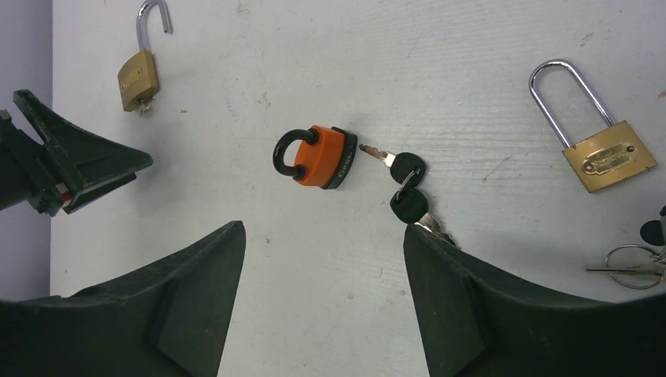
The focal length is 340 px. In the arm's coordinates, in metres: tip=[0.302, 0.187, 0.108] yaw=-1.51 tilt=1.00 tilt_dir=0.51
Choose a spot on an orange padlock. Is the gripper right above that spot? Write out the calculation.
Orange padlock: at (327, 149)
Going straight down, the gripper lands at: (404, 214)
Offset right in the image ≈ -0.046 m
Offset up in the image ≈ 0.043 m
Image right, in the arm's axes = (cos(yaw), sin(yaw)) = (cos(-1.51), sin(-1.51)) = (0.061, -0.998)
Image up, in the arm's axes = (-sin(yaw), cos(yaw)) = (0.998, 0.061)
Move = offset right × image right + offset up × image up = -0.046 × (0.061, -0.998) + 0.043 × (0.998, 0.061) = (0.040, 0.049) m
New position = tip + move = (0.302, 0.187) + (0.040, 0.049) = (0.342, 0.236) m
Distance to move = √(0.040² + 0.049²) = 0.063 m
Lined up (within 0.02 m)? 0.063 ≥ 0.02, so no
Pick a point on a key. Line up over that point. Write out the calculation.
Key: at (405, 162)
Going straight down, the gripper lands at: (404, 214)
Offset right in the image ≈ -0.002 m
Offset up in the image ≈ 0.034 m
Image right, in the arm's axes = (cos(yaw), sin(yaw)) = (cos(-1.51), sin(-1.51)) = (0.061, -0.998)
Image up, in the arm's axes = (-sin(yaw), cos(yaw)) = (0.998, 0.061)
Move = offset right × image right + offset up × image up = -0.002 × (0.061, -0.998) + 0.034 × (0.998, 0.061) = (0.034, 0.004) m
New position = tip + move = (0.302, 0.187) + (0.034, 0.004) = (0.336, 0.191) m
Distance to move = √(0.034² + 0.004²) = 0.034 m
Already lined up (within 0.02 m)? 0.034 ≥ 0.02, so no
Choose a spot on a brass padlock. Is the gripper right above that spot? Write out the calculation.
Brass padlock: at (609, 157)
Going straight down, the gripper lands at: (404, 214)
Offset right in the image ≈ 0.107 m
Offset up in the image ≈ 0.033 m
Image right, in the arm's axes = (cos(yaw), sin(yaw)) = (cos(-1.51), sin(-1.51)) = (0.061, -0.998)
Image up, in the arm's axes = (-sin(yaw), cos(yaw)) = (0.998, 0.061)
Move = offset right × image right + offset up × image up = 0.107 × (0.061, -0.998) + 0.033 × (0.998, 0.061) = (0.039, -0.105) m
New position = tip + move = (0.302, 0.187) + (0.039, -0.105) = (0.341, 0.082) m
Distance to move = √(0.039² + (-0.105)²) = 0.112 m
Lined up (within 0.02 m)? 0.112 ≥ 0.02, so no
